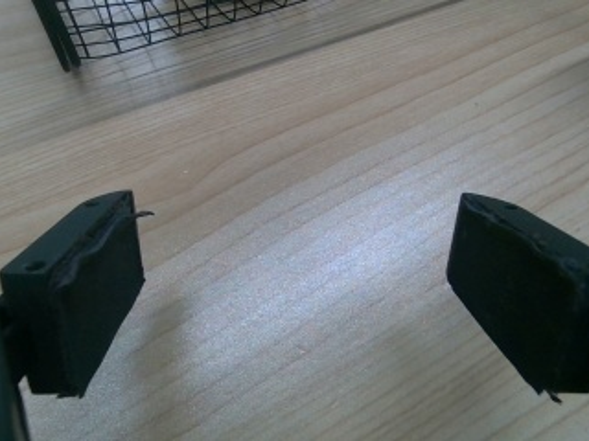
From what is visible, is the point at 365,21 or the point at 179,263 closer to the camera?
the point at 179,263

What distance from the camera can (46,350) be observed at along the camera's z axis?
0.213 ft

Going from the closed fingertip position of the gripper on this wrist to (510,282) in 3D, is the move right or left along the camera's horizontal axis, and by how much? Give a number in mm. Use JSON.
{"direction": "right", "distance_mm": 40}

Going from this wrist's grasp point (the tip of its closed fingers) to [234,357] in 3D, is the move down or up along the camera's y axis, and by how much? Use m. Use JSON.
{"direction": "down", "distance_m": 0.036}

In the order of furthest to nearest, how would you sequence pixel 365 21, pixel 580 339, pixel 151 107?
pixel 365 21 → pixel 151 107 → pixel 580 339

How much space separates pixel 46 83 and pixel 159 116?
0.052 metres

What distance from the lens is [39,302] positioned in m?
0.063

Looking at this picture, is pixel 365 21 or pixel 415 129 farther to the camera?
pixel 365 21

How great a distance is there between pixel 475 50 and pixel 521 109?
1.51 inches

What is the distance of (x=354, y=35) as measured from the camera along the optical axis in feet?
0.616

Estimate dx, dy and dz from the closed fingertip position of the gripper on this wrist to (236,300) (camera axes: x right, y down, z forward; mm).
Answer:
(-21, 22, 7)

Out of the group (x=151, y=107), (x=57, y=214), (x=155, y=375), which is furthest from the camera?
(x=151, y=107)

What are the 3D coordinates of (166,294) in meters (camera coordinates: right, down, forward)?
(-0.039, 0.022, 0.118)

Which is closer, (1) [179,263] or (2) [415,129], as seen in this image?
(1) [179,263]

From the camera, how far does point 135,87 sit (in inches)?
6.34

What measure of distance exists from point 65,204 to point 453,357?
0.132 m

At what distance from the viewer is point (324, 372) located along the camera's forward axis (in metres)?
0.111

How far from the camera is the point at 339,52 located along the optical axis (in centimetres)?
18.1

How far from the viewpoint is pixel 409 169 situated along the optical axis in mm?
150

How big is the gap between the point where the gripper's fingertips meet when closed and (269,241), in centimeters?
2.2

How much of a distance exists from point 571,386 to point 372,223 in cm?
7.4

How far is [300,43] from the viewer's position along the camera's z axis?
0.600 feet

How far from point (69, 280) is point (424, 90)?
156mm

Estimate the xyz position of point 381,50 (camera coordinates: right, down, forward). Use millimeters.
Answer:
(39, -77, 184)

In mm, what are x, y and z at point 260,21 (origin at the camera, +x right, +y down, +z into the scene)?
(-16, -95, 189)

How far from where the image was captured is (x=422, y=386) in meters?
0.111

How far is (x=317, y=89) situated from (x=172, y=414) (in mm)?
132
